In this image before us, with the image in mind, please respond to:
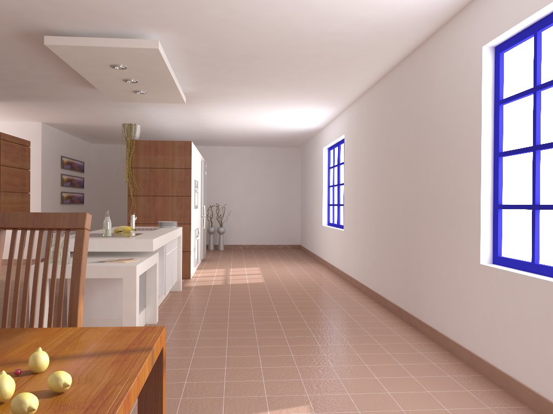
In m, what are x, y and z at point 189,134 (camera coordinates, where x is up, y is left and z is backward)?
(1.47, 1.77, -9.70)

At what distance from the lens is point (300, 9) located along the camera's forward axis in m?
3.45

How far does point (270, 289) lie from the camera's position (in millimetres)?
6116

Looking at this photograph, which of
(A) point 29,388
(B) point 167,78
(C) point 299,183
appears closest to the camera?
(A) point 29,388

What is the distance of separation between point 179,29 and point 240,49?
0.67 m

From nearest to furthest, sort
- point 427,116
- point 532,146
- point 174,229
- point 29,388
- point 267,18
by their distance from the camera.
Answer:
point 29,388, point 532,146, point 267,18, point 427,116, point 174,229

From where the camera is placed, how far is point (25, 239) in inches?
63.4

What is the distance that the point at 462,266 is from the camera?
341 centimetres

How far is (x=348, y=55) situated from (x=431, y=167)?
136 cm

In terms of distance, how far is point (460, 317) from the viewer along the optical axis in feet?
11.2

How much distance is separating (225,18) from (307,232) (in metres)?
7.40

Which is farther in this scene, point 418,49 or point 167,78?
point 167,78

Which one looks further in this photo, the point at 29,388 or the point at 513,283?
the point at 513,283

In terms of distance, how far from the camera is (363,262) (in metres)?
6.03

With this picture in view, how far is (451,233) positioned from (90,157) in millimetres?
9622

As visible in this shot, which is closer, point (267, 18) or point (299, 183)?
point (267, 18)

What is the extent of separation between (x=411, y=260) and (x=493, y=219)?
1313 millimetres

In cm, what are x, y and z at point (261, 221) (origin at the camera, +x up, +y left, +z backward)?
(-35, 38, -1173)

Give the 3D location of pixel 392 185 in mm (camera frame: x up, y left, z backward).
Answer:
(220, -1193, -4931)

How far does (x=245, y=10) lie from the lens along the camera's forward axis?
11.4ft

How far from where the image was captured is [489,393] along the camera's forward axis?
278 centimetres

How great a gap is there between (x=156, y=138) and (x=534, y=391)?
9.03 meters

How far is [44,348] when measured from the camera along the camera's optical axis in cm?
116
